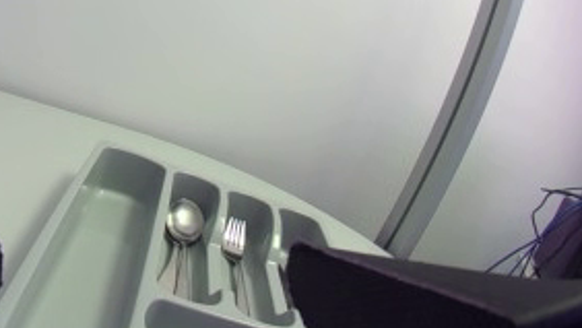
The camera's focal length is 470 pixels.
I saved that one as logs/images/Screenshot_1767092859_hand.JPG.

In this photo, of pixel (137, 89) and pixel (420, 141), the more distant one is pixel (420, 141).
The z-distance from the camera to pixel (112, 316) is 33.2 cm.
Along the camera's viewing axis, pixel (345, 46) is 87.4 cm out.
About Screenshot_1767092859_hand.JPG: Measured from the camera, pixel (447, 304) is 6.0 cm away.
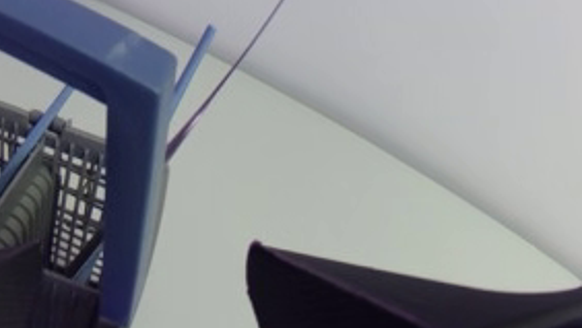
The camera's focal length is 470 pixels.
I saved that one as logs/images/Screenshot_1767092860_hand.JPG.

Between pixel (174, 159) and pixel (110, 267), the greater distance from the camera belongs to pixel (174, 159).
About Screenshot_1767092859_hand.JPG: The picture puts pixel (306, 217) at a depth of 57.1 cm.
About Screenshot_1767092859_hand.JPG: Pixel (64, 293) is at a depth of 32.9 cm.
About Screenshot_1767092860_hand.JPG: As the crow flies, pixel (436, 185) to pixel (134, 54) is 48.5 cm.
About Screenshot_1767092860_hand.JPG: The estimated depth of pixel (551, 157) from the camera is 48.8 cm.
